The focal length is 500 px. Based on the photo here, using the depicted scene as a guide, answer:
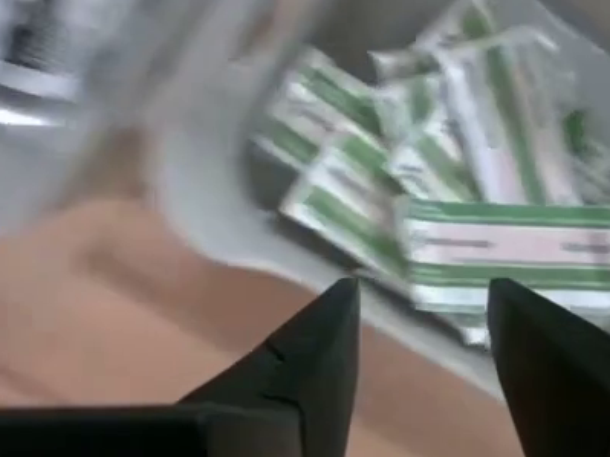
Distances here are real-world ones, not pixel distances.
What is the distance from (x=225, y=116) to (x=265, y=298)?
78 mm

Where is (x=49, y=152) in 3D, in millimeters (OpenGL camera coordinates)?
(-85, 26, -182)

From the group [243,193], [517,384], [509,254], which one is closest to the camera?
[517,384]

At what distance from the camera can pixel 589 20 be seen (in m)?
0.16

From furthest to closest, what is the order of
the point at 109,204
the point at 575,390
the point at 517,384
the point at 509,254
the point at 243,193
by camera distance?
1. the point at 109,204
2. the point at 243,193
3. the point at 509,254
4. the point at 517,384
5. the point at 575,390

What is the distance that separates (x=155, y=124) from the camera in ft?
0.58

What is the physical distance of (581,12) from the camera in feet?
0.53

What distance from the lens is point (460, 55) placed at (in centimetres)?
13.8

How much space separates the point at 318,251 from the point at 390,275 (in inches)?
0.98

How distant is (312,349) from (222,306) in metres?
0.12

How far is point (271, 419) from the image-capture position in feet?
0.17

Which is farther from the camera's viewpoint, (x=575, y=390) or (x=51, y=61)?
(x=51, y=61)

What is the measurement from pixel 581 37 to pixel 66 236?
0.658 feet

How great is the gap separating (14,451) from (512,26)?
15.3 cm

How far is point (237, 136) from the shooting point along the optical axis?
151 millimetres

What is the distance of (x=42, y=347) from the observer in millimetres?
193

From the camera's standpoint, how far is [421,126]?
0.465 feet

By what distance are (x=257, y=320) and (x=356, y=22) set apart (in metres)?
0.11

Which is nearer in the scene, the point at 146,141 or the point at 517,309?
the point at 517,309

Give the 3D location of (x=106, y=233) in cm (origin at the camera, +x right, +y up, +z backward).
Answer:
(-6.9, -0.1, -18.9)

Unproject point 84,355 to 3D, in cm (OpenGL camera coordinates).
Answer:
(-7.7, -4.5, -19.3)

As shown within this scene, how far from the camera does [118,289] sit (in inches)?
7.50

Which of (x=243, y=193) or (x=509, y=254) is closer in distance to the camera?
(x=509, y=254)
